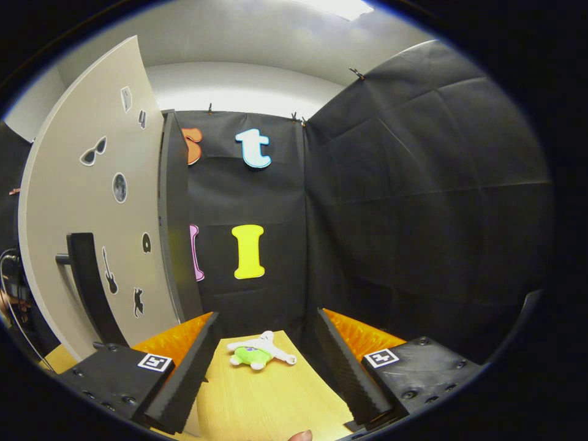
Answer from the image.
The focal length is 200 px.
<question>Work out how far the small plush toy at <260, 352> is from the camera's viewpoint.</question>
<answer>~53.2 centimetres</answer>
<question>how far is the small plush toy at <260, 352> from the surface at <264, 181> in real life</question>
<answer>~89.6 centimetres</answer>
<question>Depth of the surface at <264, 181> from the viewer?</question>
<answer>~101.2 centimetres</answer>
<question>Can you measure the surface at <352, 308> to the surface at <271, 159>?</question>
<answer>~95.9 centimetres</answer>
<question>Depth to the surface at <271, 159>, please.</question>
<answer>~103.3 centimetres</answer>
